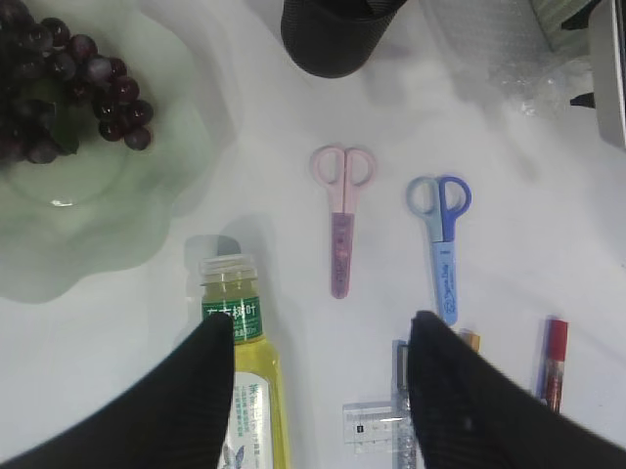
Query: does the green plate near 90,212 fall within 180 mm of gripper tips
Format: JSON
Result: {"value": false}
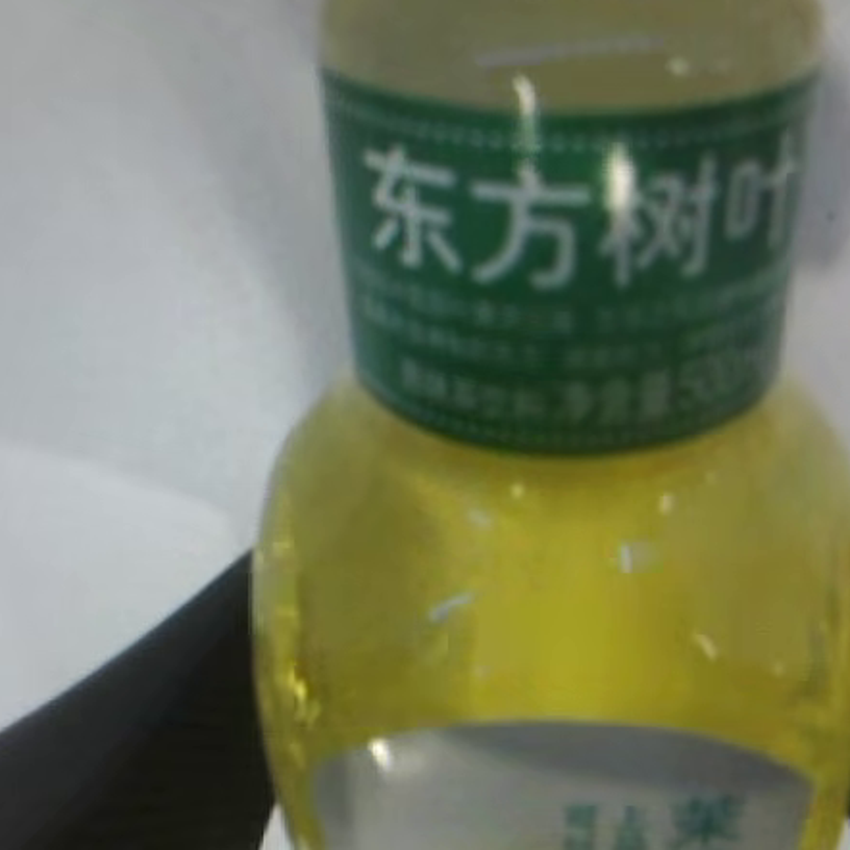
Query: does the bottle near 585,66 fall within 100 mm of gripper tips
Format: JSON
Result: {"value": true}
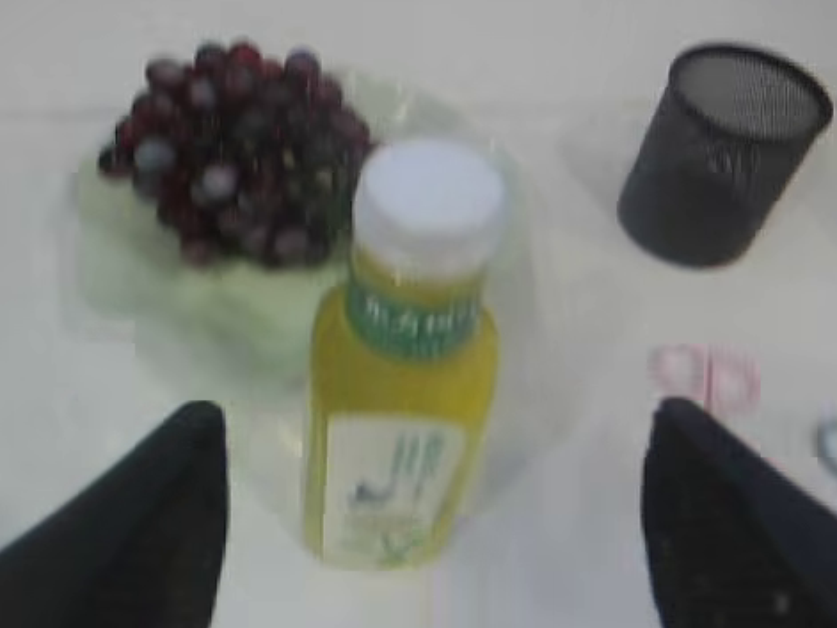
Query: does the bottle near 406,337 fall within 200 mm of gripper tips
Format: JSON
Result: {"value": true}
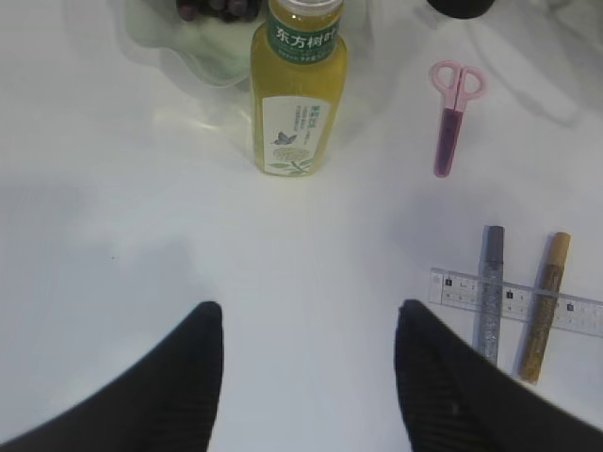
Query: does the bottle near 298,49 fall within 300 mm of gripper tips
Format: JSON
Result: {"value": true}
